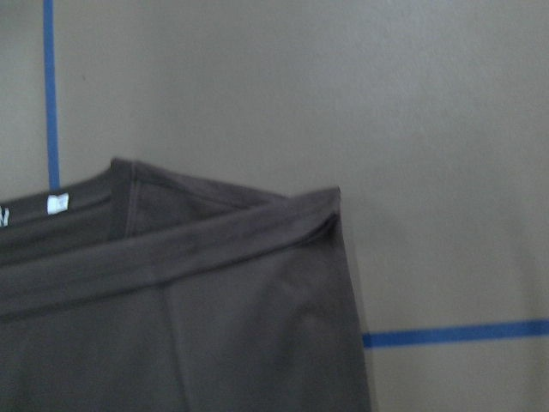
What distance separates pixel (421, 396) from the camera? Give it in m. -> 0.241
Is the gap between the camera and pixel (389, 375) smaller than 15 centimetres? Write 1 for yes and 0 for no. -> 0
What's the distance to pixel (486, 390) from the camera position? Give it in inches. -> 9.2
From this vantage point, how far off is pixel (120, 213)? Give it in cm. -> 29.9
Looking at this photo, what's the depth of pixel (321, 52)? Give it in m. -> 0.281
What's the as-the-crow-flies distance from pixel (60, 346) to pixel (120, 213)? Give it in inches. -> 4.3
